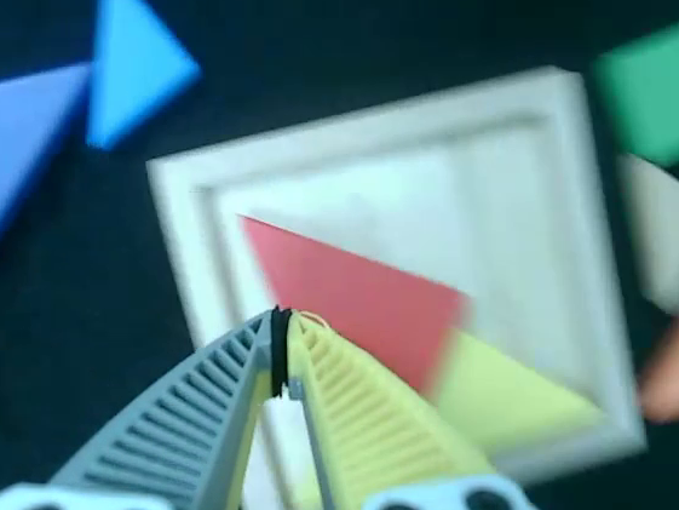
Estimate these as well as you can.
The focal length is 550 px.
Depth of the spot at pixel (347, 406) from the viewer?
Answer:
The camera is 9.7 cm from the spot at pixel (347, 406).
Of the spot at pixel (268, 282) and the spot at pixel (646, 330), which is a longer way from the camera?
Answer:
It would be the spot at pixel (646, 330).
Is the spot at pixel (490, 241) further away from the camera than the spot at pixel (114, 131)? Reply YES or NO.
Answer:
YES.
Could you check if the spot at pixel (318, 104) is closer to the camera than 10 cm? Reply YES or NO.
Answer:
NO.
Guess how far the spot at pixel (321, 132) is from the lens.
Answer:
Roughly 15.8 cm from the viewpoint.
I need the actual distance from the spot at pixel (347, 406) to the spot at pixel (318, 104), not the on-screen one.
Answer:
Approximately 9.7 cm.
